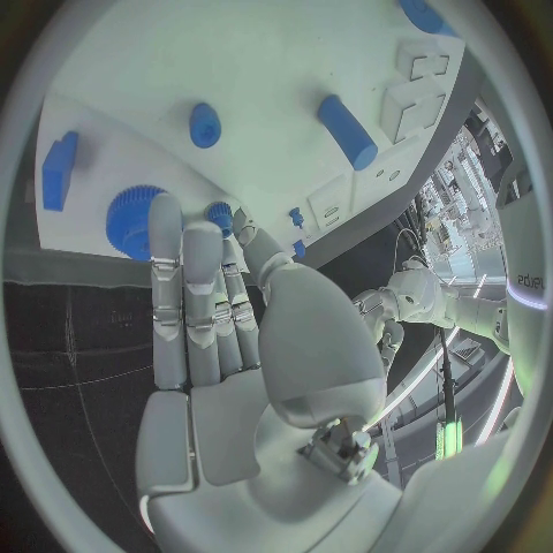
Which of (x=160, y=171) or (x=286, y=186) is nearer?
(x=160, y=171)

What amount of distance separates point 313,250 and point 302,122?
32.1cm

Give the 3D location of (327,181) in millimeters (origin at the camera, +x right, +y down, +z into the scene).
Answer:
(58, -78, 143)

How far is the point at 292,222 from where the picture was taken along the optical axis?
0.650 ft

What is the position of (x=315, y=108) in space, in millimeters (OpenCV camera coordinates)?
(24, -73, 64)

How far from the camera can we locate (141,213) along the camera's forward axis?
7.4cm

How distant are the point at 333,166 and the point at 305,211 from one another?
0.065 m

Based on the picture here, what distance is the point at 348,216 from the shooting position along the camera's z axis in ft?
0.873

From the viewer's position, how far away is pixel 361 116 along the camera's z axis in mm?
78

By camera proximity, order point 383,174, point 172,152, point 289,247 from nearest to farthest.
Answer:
point 172,152 → point 383,174 → point 289,247

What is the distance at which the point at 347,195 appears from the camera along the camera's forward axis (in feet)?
0.611

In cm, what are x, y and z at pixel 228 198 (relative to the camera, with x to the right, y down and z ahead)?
(-3.4, -4.9, 11.3)

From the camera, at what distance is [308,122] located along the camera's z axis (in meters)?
0.072

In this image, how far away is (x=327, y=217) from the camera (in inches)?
8.88

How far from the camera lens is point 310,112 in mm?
65

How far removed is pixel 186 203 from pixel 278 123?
7.6 centimetres

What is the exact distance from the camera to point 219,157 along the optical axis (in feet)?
0.242

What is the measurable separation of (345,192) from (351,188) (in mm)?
11

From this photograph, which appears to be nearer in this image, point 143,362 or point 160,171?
point 160,171

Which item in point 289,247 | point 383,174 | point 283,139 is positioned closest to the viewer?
point 283,139

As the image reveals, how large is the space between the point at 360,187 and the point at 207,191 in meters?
0.193

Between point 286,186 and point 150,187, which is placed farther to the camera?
point 286,186

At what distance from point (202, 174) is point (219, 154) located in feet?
0.049
